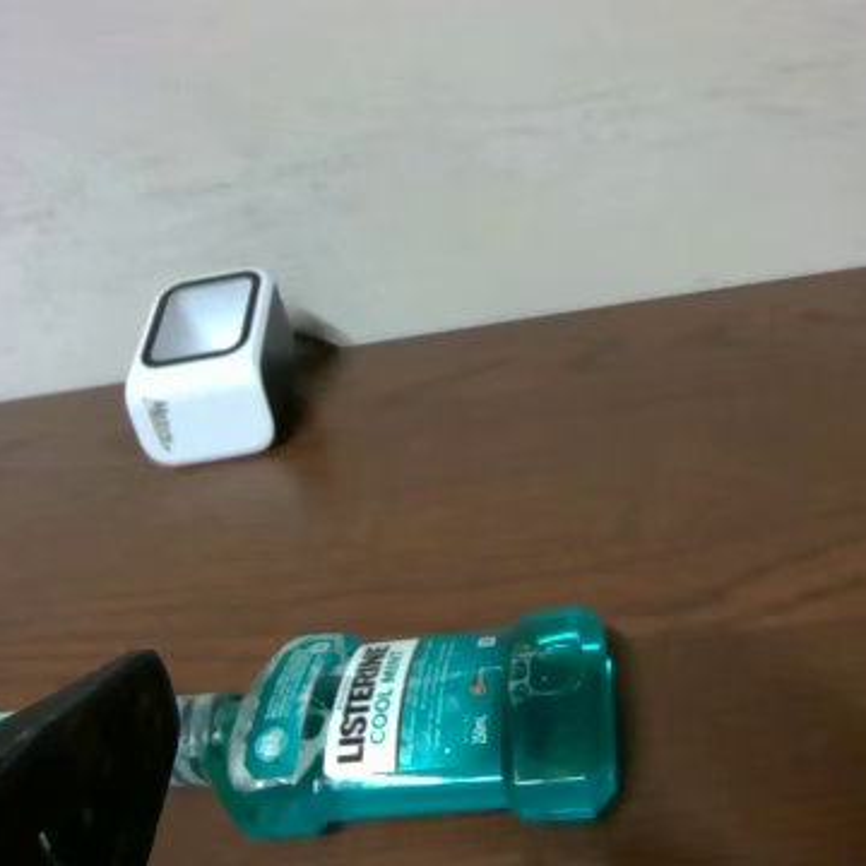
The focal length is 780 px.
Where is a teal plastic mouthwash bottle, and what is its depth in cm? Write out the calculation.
Position in the image: (453, 722)
Opposite edges: (389, 641), (399, 816)
Span in the image = sqrt((399 - 389)^2 + (816 - 641)^2) = 175 px
Actual span: about 5.9 cm
Depth = focal length * actual span / span in the image = 780 * 5.9 / 175 = 26.3 cm
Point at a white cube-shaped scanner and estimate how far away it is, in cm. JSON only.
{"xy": [212, 369], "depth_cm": 47.0}
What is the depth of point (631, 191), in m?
0.553
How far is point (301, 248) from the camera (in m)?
0.578
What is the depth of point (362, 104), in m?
0.525
